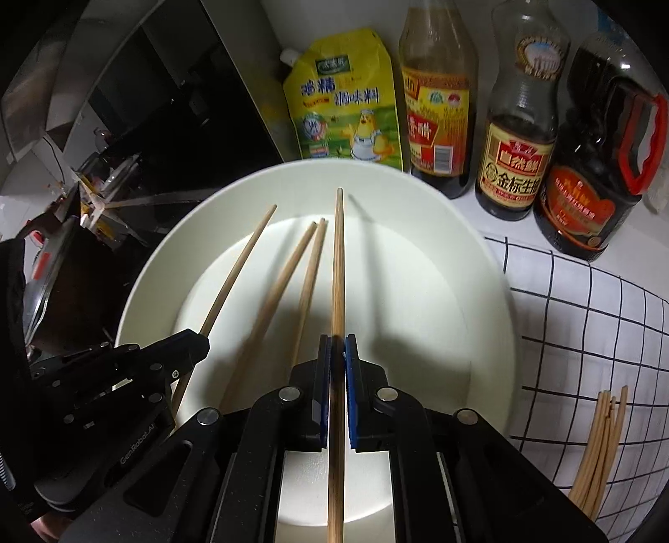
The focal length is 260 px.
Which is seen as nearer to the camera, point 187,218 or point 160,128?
point 187,218

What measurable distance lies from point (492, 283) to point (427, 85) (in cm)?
14.9

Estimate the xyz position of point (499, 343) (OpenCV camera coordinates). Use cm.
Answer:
(8.3, 2.9, 10.9)

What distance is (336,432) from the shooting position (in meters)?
0.091

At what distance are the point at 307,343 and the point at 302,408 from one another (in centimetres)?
10.8

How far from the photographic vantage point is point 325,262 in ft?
0.693

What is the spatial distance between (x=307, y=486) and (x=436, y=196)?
0.206m

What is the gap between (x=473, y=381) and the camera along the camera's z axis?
0.447 feet

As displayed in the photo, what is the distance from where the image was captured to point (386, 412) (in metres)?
0.071

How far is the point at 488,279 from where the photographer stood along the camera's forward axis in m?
0.119

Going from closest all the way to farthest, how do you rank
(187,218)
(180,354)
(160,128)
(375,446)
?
1. (375,446)
2. (180,354)
3. (187,218)
4. (160,128)

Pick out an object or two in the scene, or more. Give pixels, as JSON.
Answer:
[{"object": "checkered cloth", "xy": [586, 313]}]

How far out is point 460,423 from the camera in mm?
61

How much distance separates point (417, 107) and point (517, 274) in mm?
159

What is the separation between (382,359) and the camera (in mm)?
166

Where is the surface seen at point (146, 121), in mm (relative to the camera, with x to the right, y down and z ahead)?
(-574, -496, 499)

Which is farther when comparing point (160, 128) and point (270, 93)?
point (160, 128)

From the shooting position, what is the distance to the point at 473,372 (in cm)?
13.9
